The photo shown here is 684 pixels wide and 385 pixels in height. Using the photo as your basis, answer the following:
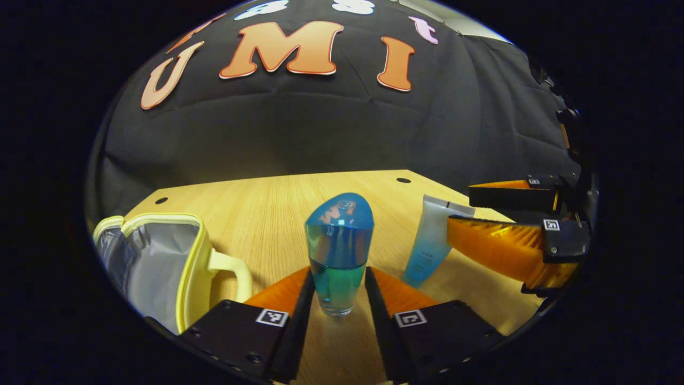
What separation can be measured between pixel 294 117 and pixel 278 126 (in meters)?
0.06

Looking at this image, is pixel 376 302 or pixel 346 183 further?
pixel 346 183

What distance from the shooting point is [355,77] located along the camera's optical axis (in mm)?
453

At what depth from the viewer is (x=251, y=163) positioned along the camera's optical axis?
1.694ft

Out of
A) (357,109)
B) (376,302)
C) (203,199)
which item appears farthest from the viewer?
(357,109)

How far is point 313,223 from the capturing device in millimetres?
93

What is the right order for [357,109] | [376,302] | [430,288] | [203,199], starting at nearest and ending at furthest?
[376,302] → [430,288] → [203,199] → [357,109]

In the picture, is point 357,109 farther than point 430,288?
Yes

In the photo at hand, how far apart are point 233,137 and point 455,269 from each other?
0.69m

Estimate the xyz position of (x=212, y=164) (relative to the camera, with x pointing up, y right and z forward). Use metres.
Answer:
(0.124, -0.451, 0.469)

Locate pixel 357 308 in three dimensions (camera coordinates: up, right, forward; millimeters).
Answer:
(-148, 18, 158)

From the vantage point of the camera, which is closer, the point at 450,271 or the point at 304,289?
the point at 304,289

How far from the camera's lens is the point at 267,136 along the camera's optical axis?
1.559ft

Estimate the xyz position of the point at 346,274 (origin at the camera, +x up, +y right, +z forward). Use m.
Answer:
(-0.059, 0.003, 0.102)

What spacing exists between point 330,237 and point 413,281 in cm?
15.6

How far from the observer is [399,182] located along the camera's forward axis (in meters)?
0.57

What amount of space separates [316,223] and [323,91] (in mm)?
543

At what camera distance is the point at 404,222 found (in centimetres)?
33.6

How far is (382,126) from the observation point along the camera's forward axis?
1.921 ft

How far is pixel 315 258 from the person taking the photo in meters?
0.10

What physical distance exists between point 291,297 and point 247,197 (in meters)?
0.39

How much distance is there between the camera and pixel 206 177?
478mm

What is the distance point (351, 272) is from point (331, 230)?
0.135 feet
